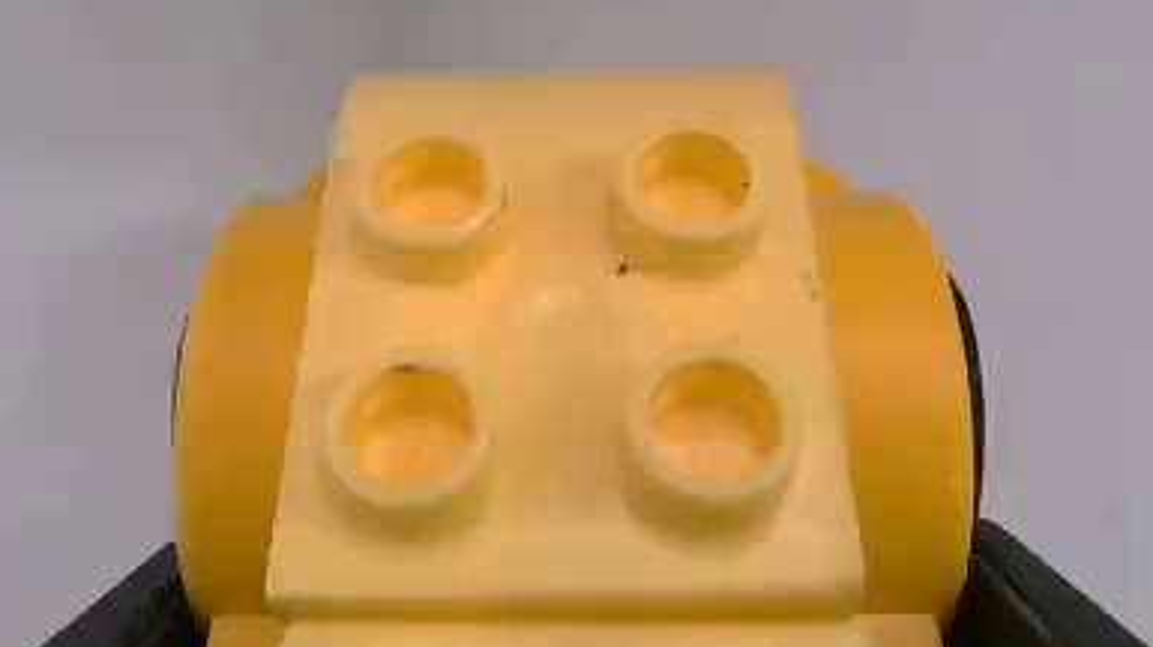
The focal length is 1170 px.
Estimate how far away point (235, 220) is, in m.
0.092
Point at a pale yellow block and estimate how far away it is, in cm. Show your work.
Location: (525, 277)
Opposite edges: (303, 342), (828, 342)
Span in the image = 828 - 303 = 525 px
Actual span ≈ 3.4 cm
Depth = focal length · actual span / span in the image = 1170 · 3.4 / 525 = 7.6 cm
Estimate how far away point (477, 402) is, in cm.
7.0
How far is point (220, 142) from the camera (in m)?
0.134
